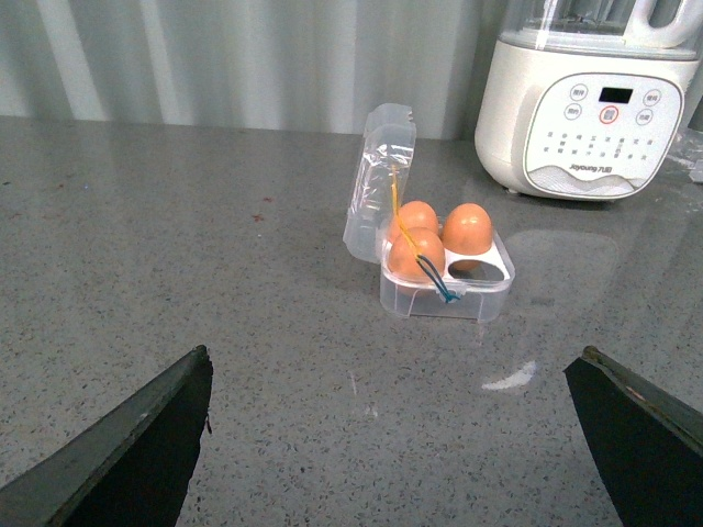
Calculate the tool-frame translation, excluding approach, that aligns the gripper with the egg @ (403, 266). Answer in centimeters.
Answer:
3.0 cm to the right; 8.7 cm down
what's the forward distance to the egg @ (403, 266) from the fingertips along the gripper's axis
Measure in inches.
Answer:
Approximately 7.9 in
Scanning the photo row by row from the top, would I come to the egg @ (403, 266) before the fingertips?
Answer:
Yes
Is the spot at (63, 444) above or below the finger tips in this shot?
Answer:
Below
